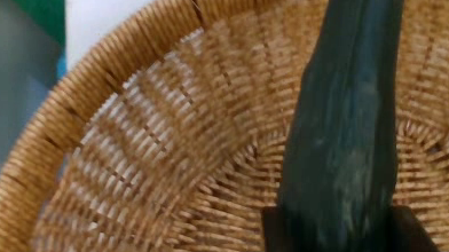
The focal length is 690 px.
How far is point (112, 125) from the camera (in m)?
0.30
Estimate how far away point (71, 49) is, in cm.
41.1
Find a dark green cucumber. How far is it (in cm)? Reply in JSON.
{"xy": [340, 162], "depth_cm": 17.1}
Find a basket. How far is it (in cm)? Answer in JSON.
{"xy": [139, 178], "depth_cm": 31.8}
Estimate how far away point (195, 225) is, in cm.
31.8
